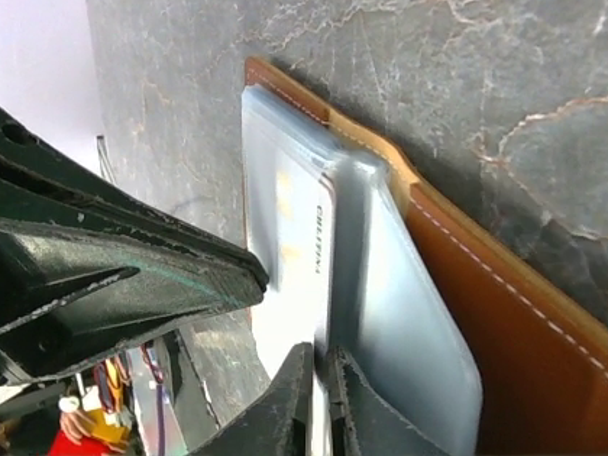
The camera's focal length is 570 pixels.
For a robot that picked up the card near column 300, row 229, which way would it carry it to reach the leather cover near column 530, row 362, left or right in the frame? -> right
For the leather cover near column 530, row 362 to reach the card near column 300, row 229, which depth direction relative to the camera is needed: farther or closer? -> farther
In the image, is the card near column 300, row 229 up or down from the leather cover near column 530, row 362? -> up
